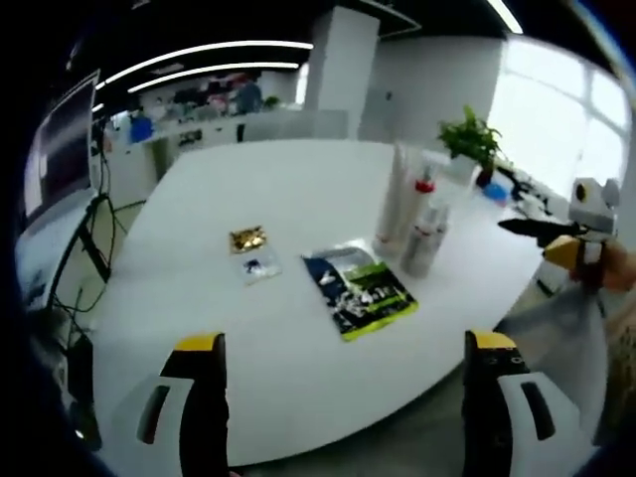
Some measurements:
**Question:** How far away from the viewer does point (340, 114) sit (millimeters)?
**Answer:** 1756 mm

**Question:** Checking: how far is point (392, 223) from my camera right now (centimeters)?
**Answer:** 30.6 cm

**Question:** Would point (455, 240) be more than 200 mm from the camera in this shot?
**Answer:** Yes

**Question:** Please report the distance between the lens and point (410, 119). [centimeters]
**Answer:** 238.6 cm

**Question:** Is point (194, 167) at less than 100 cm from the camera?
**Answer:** Yes

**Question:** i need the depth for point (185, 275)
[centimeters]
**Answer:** 25.1 cm

